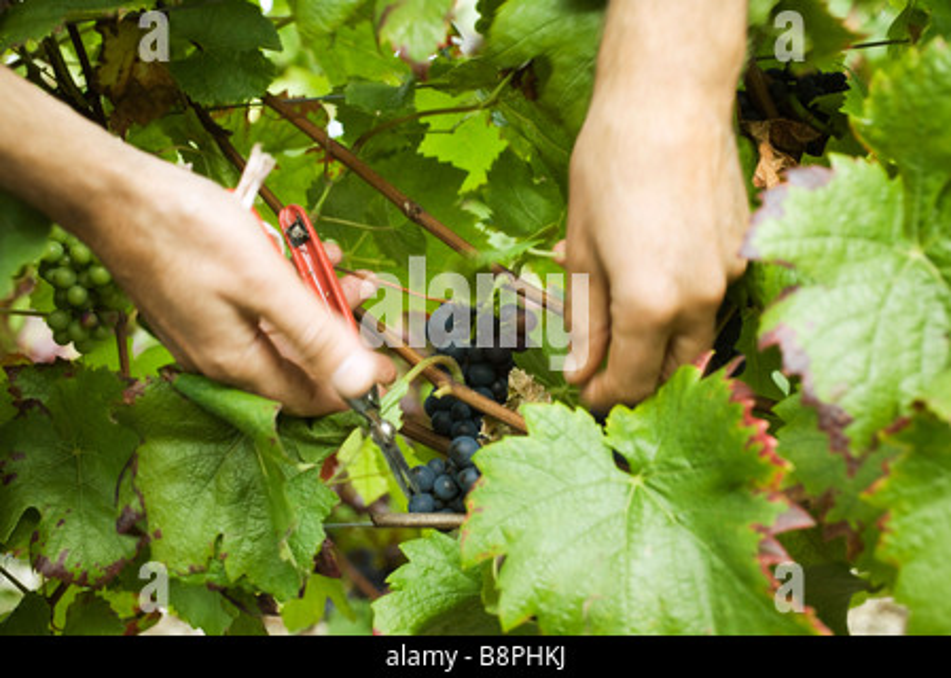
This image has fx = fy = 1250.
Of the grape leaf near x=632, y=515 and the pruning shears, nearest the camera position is the grape leaf.
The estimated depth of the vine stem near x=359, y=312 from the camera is 742 mm.
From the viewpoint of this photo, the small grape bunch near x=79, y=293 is 800 mm away.
